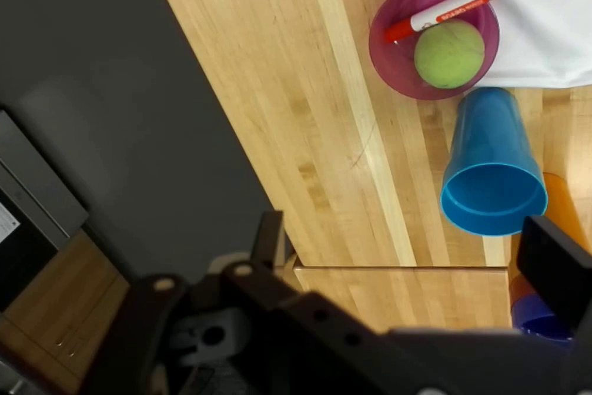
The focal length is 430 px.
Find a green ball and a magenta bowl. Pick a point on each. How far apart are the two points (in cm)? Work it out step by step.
Green ball: at (449, 53), depth: about 39.0 cm
Magenta bowl: at (389, 59), depth: about 44.5 cm
Offset across the image: about 4.7 cm
Depth offset = 44.5 - 39.0 = 5.5 cm
Total distance = sqrt(offset across the image^2 + depth offset^2) = sqrt(4.7^2 + 5.5^2) = 7.2 cm
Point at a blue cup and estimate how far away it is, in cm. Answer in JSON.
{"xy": [493, 141], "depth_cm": 38.6}
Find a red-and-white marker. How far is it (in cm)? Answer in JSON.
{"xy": [454, 6], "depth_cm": 36.6}
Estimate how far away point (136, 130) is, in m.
1.93
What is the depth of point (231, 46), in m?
0.51
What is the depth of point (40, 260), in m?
2.18
